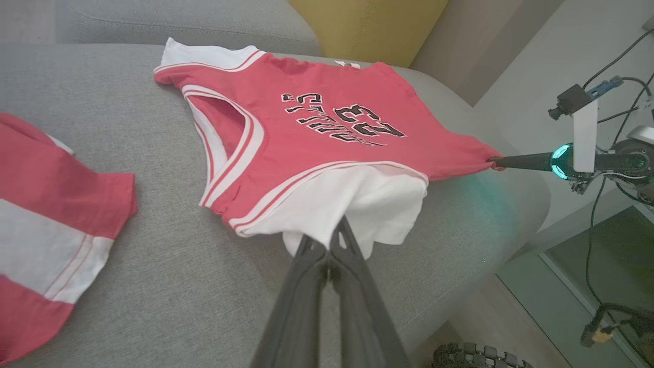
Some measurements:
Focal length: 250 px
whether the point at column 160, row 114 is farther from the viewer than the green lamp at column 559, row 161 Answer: No.
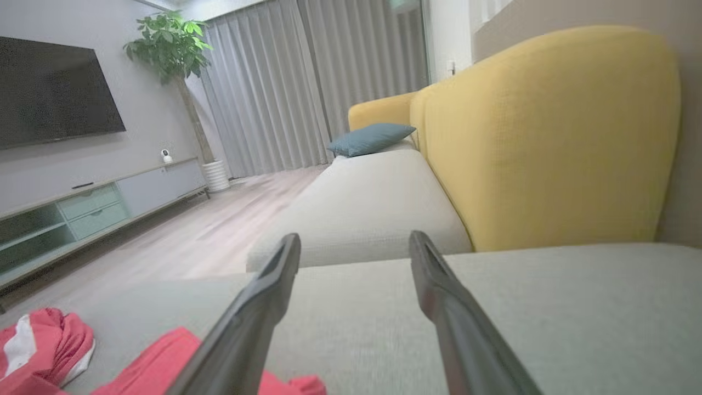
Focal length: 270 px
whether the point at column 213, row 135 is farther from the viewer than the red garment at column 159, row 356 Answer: Yes.
